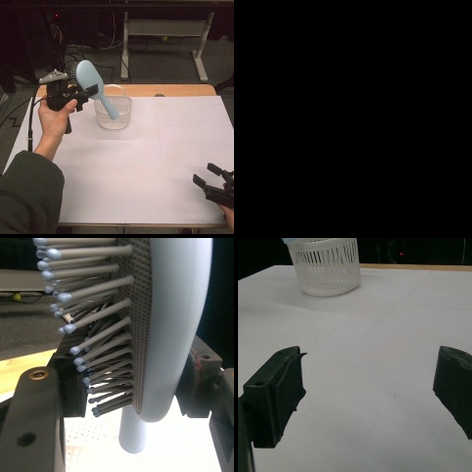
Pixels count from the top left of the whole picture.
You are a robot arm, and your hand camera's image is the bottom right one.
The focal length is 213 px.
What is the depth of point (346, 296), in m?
0.38
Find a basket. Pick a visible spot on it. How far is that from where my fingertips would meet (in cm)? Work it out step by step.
Where the fingertips would meet: at (368, 367), depth ≈ 11.2 cm
Basket: at (328, 267), depth ≈ 35.1 cm
Ahead = object depth - fingertip depth = 35.1 - 11.2 = 23.9 cm
Right of the fingertips ≈ -4.8 cm
Down from the fingertips ≈ -15.1 cm
Straight-line distance = sqrt(ahead^2 + right^2 + down^2) = sqrt(23.9^2 + (-4.8)^2 + (-15.1)^2) = 28.7 cm
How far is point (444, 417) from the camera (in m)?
0.16
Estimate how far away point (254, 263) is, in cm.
83.4
